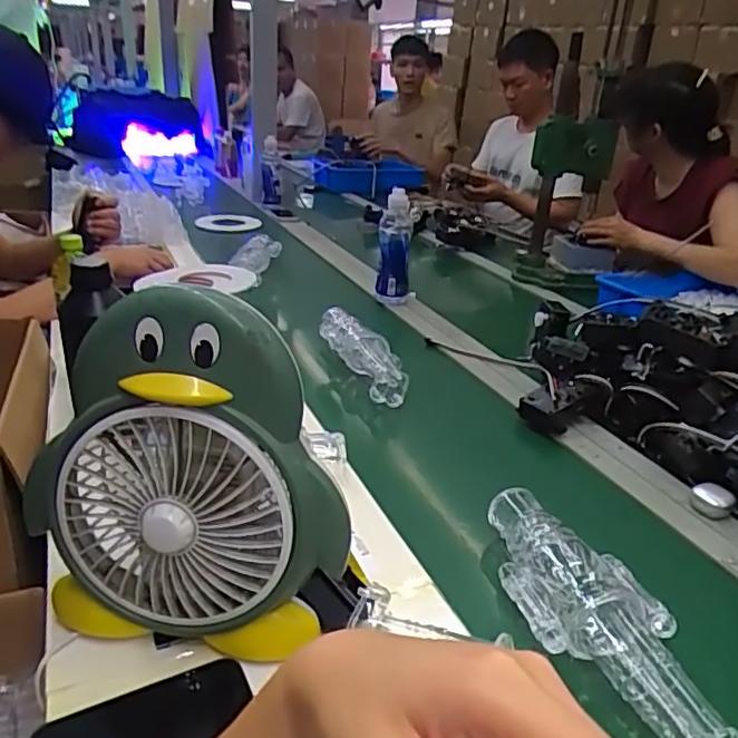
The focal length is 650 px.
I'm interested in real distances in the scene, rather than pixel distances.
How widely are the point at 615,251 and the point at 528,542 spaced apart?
1.068 metres

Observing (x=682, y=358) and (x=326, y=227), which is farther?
(x=326, y=227)

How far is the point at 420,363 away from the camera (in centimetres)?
120.1

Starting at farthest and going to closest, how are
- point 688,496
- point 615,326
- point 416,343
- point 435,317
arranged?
point 435,317 → point 416,343 → point 615,326 → point 688,496

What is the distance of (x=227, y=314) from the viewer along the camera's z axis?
1.506 feet

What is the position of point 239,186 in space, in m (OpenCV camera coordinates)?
(-0.543, -0.762, 2.709)

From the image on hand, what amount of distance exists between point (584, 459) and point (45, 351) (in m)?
0.823

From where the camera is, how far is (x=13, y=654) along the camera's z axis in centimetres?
76.4

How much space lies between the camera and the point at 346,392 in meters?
1.085

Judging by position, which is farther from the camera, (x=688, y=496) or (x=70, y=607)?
(x=688, y=496)

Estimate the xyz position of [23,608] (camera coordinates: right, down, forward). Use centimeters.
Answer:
(-40.6, 28.1, 76.2)

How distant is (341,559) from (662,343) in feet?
2.024

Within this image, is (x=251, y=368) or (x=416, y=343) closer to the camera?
(x=251, y=368)

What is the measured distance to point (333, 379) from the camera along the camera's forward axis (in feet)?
3.653

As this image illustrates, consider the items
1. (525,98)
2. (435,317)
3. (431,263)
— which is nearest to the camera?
(435,317)

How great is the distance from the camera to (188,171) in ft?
8.841

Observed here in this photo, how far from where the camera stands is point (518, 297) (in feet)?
5.453

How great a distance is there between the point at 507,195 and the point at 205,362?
1937mm

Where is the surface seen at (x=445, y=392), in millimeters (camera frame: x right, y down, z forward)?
(138, 43, 1172)

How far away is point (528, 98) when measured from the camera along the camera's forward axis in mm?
2174

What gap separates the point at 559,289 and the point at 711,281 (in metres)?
0.327

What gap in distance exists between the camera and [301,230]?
78.63 inches

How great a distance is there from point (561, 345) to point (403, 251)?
0.454m
